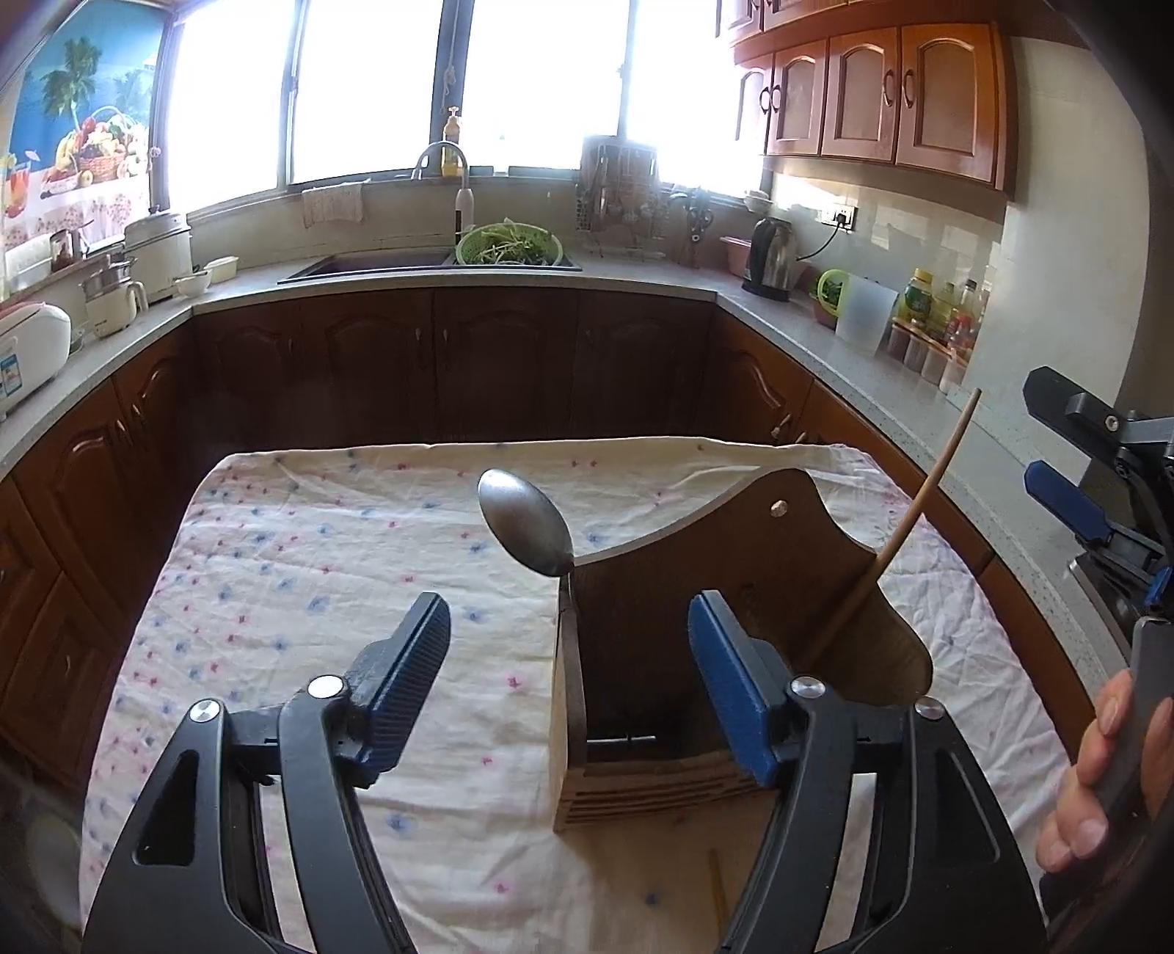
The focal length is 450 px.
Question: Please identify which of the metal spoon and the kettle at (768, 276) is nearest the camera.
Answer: The metal spoon

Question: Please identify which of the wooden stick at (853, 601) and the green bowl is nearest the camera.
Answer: The wooden stick

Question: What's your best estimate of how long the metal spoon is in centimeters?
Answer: 3.6 cm

